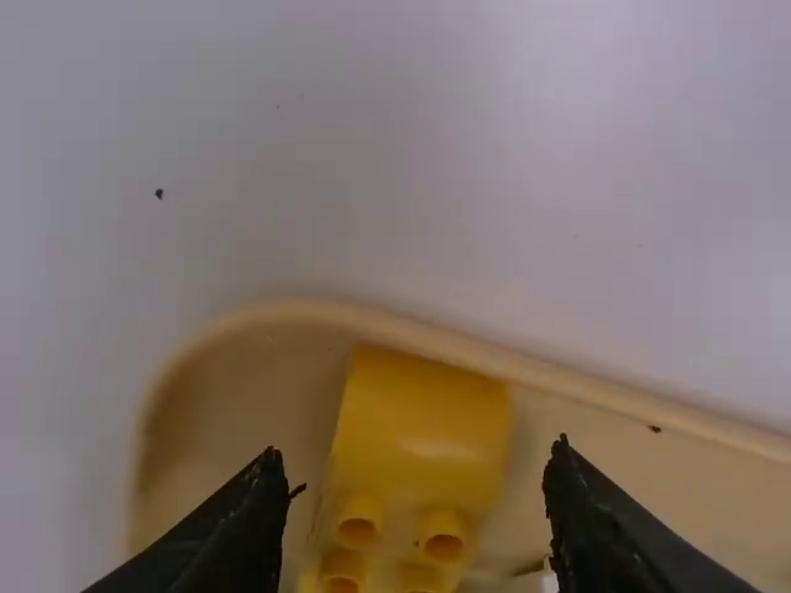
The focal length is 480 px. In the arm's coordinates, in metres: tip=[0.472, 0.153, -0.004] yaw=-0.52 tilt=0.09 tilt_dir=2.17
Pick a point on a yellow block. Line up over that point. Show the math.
Yellow block: at (423, 426)
Spot straight below the gripper: (408, 476)
Gap right in the picture ≈ 0.003 m
Gap up in the picture ≈ 0.017 m
Picture right, in the arm's axes = (cos(yaw), sin(yaw)) = (cos(-0.52), sin(-0.52)) = (0.868, -0.497)
Picture up, in the arm's axes = (-sin(yaw), cos(yaw)) = (0.497, 0.868)
Move = gap right × picture right + gap up × picture up = 0.003 × (0.868, -0.497) + 0.017 × (0.497, 0.868) = (0.011, 0.013) m
Goal = tip + move = (0.472, 0.153) + (0.011, 0.013) = (0.483, 0.166) m
Length of the move = √(0.011² + 0.013²) = 0.017 m
Already lined up (within 0.02 m)? 0.017 < 0.02, so yes
